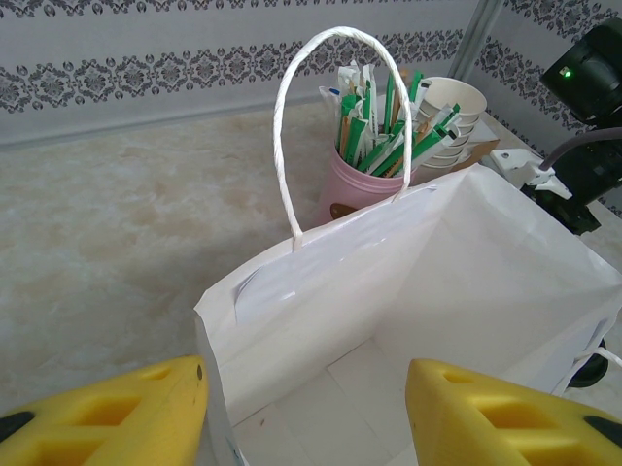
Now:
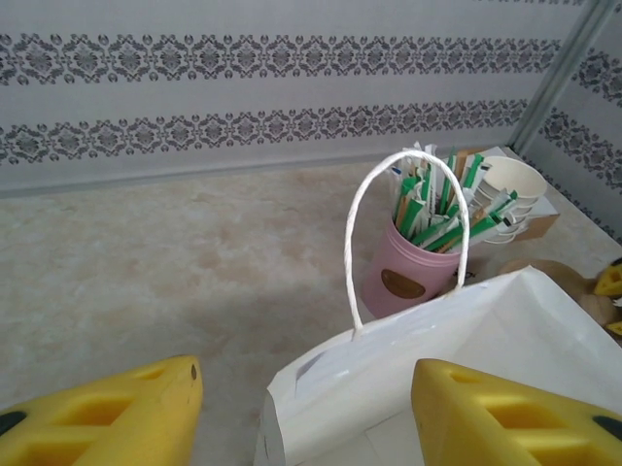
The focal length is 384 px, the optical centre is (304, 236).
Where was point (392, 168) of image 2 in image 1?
[329, 89]
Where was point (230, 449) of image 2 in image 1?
hidden
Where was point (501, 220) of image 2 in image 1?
[447, 133]
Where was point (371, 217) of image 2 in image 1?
[316, 159]
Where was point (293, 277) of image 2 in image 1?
[238, 225]
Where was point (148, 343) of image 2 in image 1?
[83, 309]
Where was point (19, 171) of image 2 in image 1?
out of view
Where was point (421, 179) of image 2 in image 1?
[361, 97]
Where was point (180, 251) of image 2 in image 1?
[110, 211]
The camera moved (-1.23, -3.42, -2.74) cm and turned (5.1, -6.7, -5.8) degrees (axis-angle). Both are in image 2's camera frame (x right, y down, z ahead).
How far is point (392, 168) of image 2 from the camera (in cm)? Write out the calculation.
Match in image 1: (329, 89)
Lens distortion: small
With the camera's turn undone = (329, 89) rotated by (-5.1, 6.7, 5.8) degrees = (386, 130)
Shift in y = 130 − 168 = -38 px
Pixels from centre = 130 − 236 = -106 px
Depth = (focal length × move down − pixels from centre × move ahead) / shift = (384 × (-3.42) − (-106) × (-2.74)) / (-38) = (-1313.28 − 290.44) / (-38) = -1603.72 / (-38) = 42.2 cm
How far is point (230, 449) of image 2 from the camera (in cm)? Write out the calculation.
Match in image 1: hidden, so can't triangulate
Depth ≈ 40.7 cm
